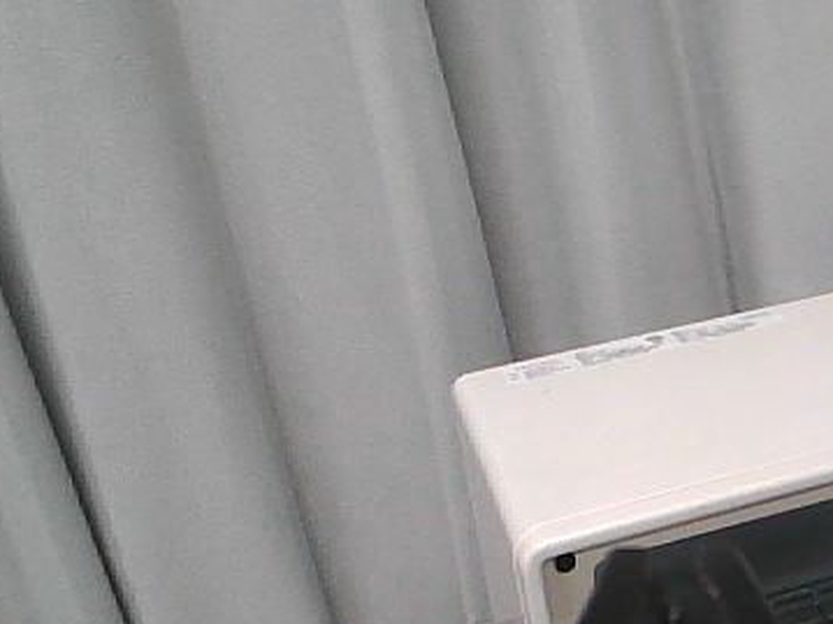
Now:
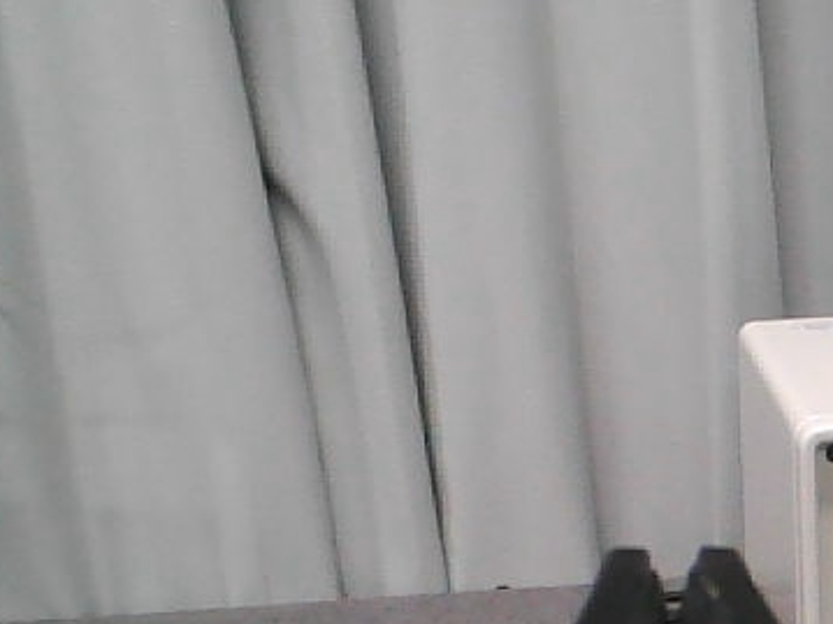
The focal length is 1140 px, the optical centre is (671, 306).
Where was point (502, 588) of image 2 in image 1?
out of view
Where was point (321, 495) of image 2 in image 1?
out of view
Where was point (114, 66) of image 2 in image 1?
out of view
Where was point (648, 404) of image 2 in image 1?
[366, 461]
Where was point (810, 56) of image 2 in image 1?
[492, 51]
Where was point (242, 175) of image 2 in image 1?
out of view
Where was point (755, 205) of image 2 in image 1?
[453, 227]
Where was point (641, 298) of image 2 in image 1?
[339, 346]
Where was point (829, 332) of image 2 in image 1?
[550, 380]
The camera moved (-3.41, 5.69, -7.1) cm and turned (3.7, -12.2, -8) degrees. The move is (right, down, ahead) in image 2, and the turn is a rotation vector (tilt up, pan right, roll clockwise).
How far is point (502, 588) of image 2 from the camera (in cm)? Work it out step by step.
In image 1: out of view, so can't triangulate
Depth ≈ 78.6 cm
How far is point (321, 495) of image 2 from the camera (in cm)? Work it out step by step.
In image 1: out of view, so can't triangulate
Depth ≈ 77.4 cm
